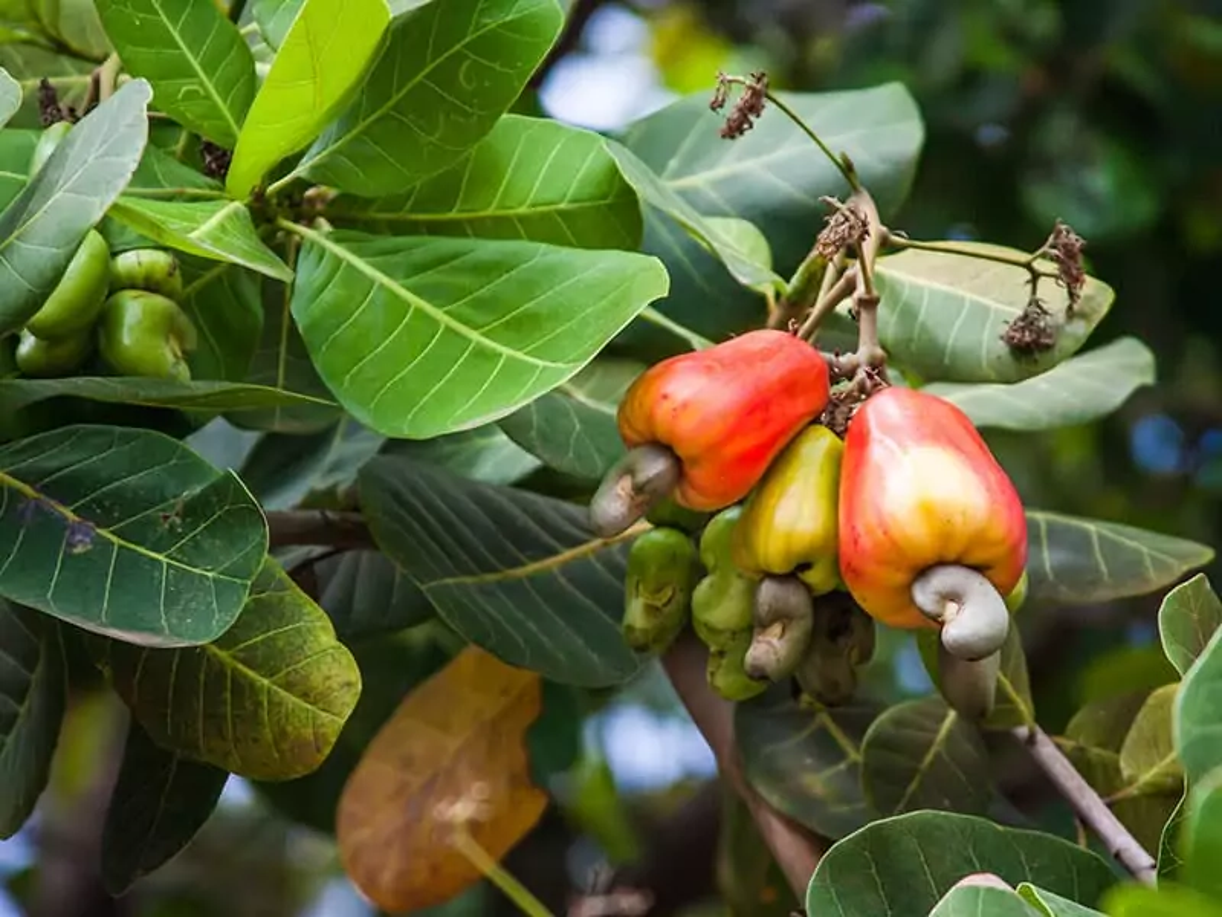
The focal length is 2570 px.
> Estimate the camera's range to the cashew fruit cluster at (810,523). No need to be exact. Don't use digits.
eighty-four centimetres
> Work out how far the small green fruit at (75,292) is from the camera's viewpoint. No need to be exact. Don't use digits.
eighty-five centimetres
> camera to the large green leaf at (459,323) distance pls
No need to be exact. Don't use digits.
eighty-seven centimetres
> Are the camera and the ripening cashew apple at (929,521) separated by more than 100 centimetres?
no
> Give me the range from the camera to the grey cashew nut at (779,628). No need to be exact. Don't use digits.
eighty-five centimetres
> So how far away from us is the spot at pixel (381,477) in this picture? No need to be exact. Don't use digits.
ninety-nine centimetres
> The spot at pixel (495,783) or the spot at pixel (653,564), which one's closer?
the spot at pixel (653,564)
